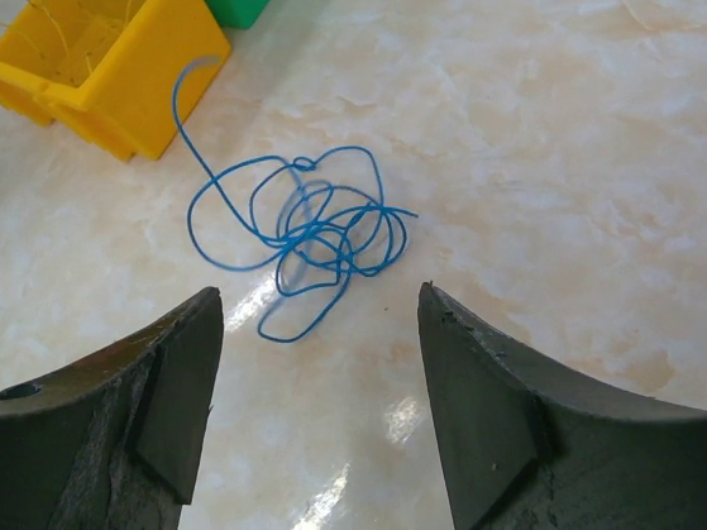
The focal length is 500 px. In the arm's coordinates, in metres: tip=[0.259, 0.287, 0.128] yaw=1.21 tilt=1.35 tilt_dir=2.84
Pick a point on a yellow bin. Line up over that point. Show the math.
Yellow bin: at (73, 52)
Spot straight below the gripper: (375, 373)
Error right in the picture ≈ -0.236 m
Error up in the picture ≈ 0.261 m
Picture right, in the arm's axes = (cos(yaw), sin(yaw)) = (cos(1.21), sin(1.21)) = (0.353, 0.936)
Picture up, in the arm's axes = (-sin(yaw), cos(yaw)) = (-0.936, 0.353)
Move = error right × picture right + error up × picture up = -0.236 × (0.353, 0.936) + 0.261 × (-0.936, 0.353) = (-0.328, -0.129) m
New position = tip + move = (0.259, 0.287) + (-0.328, -0.129) = (-0.069, 0.158) m
Length of the move = √((-0.328)² + (-0.129)²) = 0.352 m
Lined up before the move (within 0.02 m)? 0.352 ≥ 0.02, so no
